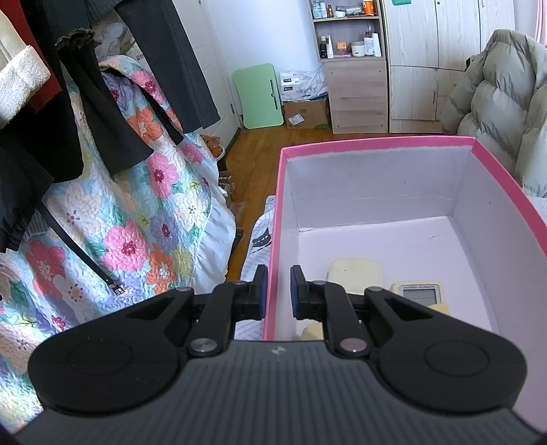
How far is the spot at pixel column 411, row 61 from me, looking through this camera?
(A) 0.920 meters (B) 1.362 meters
B
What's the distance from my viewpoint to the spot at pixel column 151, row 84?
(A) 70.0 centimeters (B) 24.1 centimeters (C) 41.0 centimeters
A
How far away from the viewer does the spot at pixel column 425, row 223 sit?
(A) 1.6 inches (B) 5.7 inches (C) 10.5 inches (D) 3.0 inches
C
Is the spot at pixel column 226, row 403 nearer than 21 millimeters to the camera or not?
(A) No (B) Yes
A
